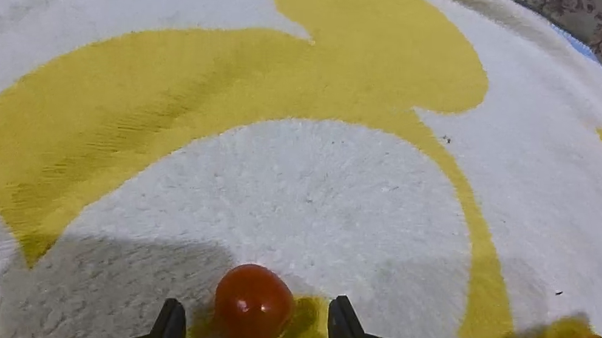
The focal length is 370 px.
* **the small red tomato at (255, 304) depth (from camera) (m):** 0.114
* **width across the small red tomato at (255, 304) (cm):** 2.7
